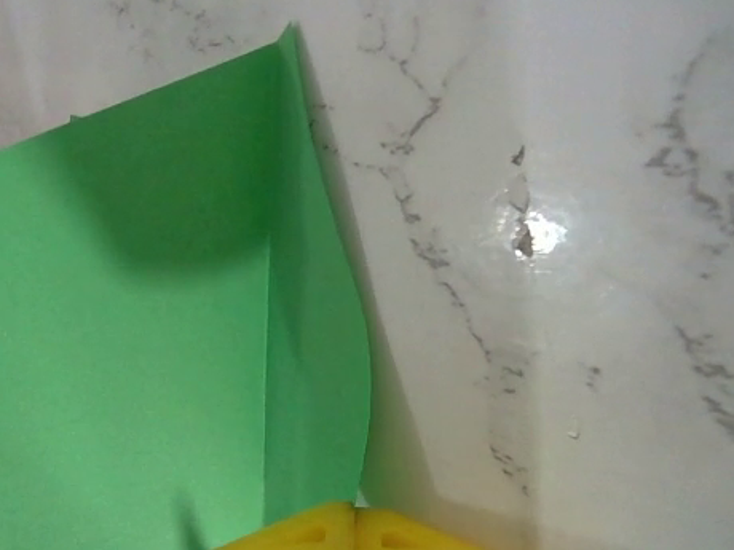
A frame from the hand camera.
Judge whether the spot at [513, 39] lies more than 13 centimeters away from the camera. no
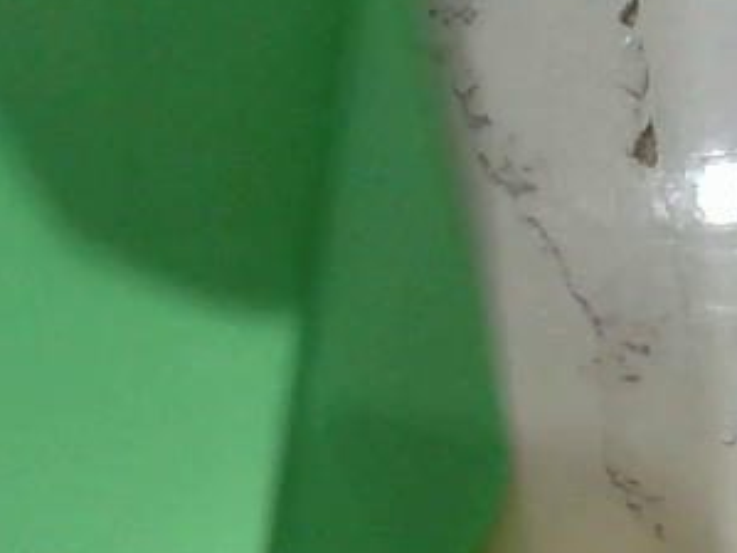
Judge whether the spot at [541, 48] lies more than 11 centimeters away from the camera. no
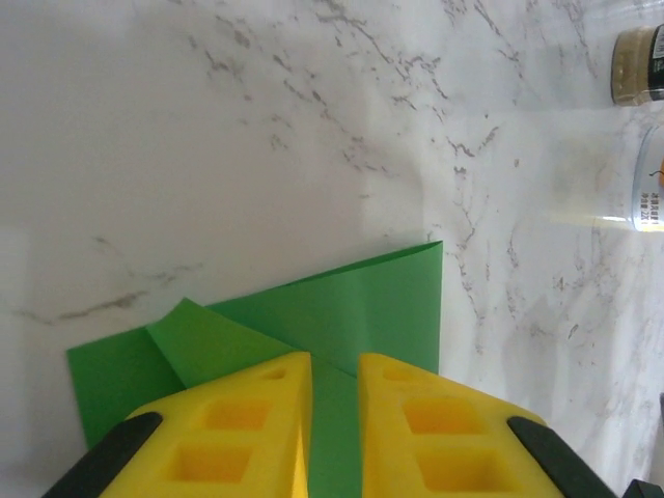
Judge whether the spot at [460, 220] lies more than 20 centimeters away from the camera. no
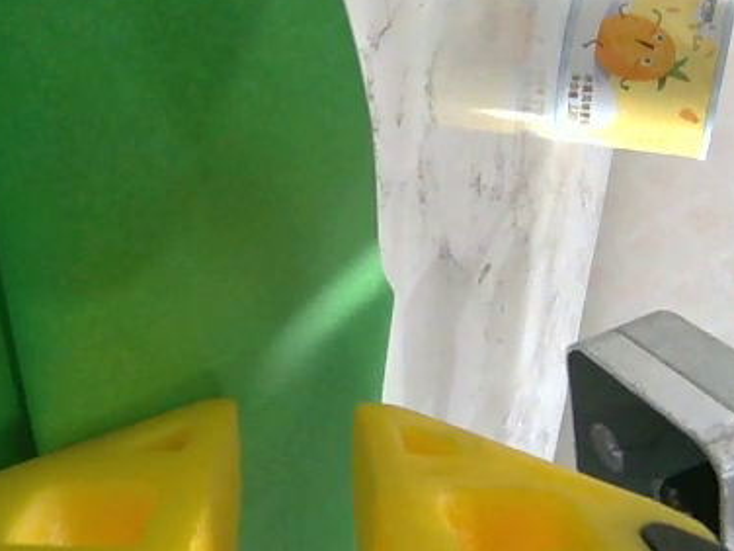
Judge whether the spot at [432, 206] lies more than 46 centimeters away from the camera. no
